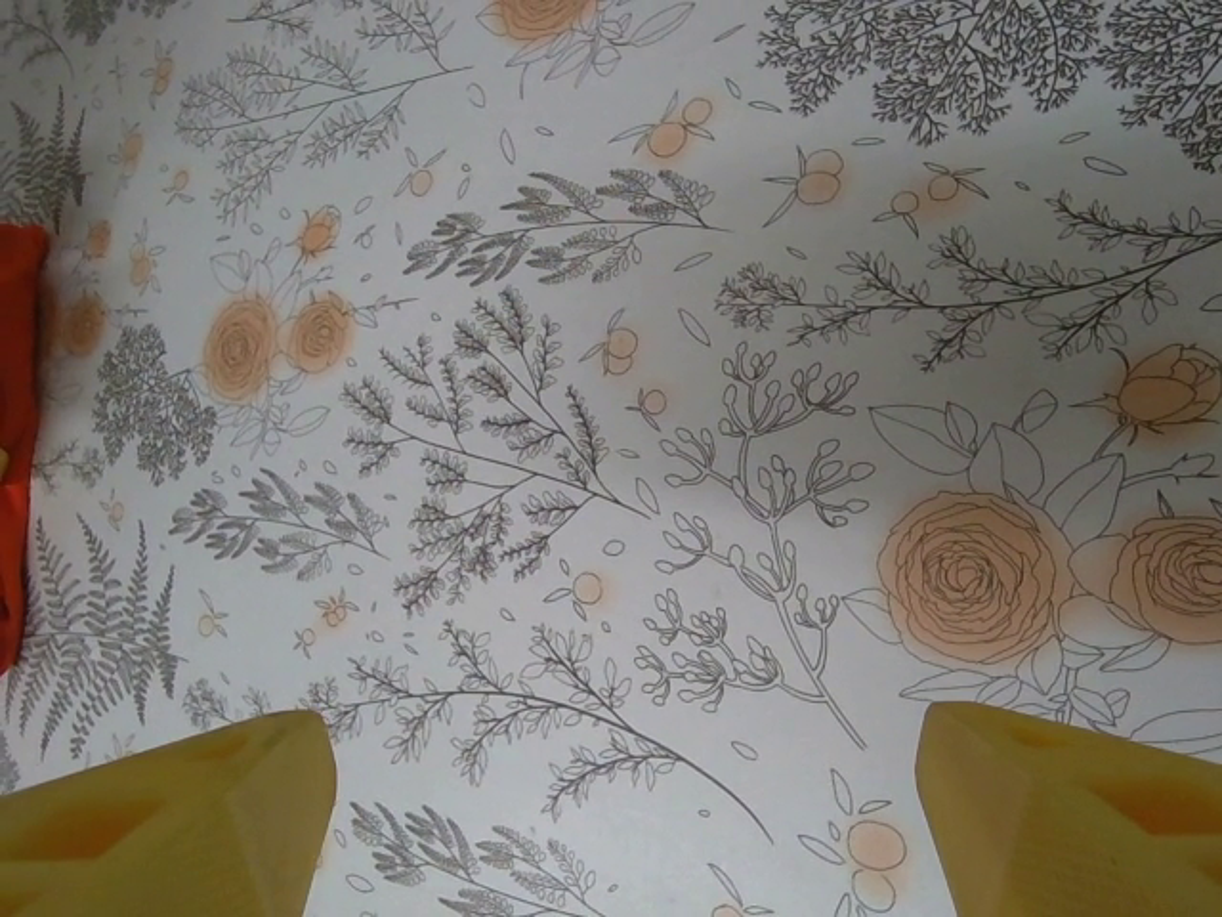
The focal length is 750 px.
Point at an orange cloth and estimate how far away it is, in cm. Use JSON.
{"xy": [23, 243], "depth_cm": 34.0}
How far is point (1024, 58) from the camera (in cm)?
17.4
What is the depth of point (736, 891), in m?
0.181
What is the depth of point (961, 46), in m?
0.180
